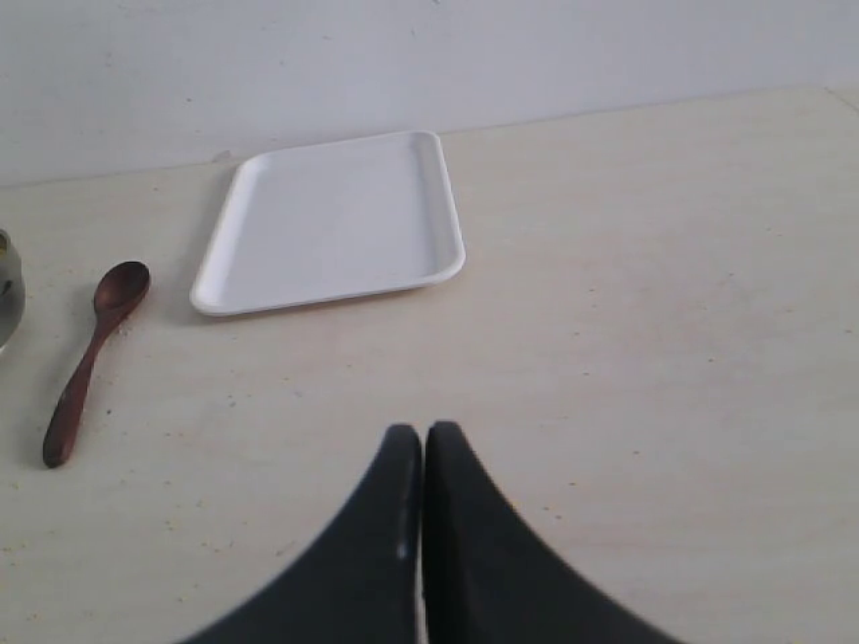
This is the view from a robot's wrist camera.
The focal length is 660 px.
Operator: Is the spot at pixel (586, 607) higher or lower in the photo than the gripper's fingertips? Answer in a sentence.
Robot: In the photo, the spot at pixel (586, 607) appears lower than the gripper's fingertips.
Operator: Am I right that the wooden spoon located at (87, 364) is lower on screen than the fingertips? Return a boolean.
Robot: False.
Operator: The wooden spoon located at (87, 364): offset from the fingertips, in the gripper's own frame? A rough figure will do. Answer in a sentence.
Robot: Move the gripper 21 cm left, 12 cm down and 28 cm forward.
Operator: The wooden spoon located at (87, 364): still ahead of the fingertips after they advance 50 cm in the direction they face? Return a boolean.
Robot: false
